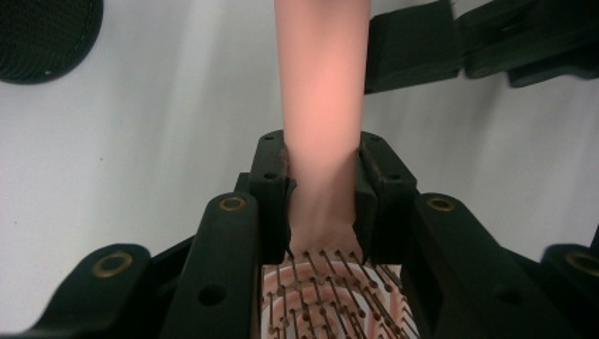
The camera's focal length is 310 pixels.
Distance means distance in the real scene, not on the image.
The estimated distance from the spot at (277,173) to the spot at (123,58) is 13 cm.
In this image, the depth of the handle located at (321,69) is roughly 8 cm.
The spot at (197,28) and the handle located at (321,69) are 11 cm apart.
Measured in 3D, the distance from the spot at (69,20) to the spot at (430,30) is 16 cm.
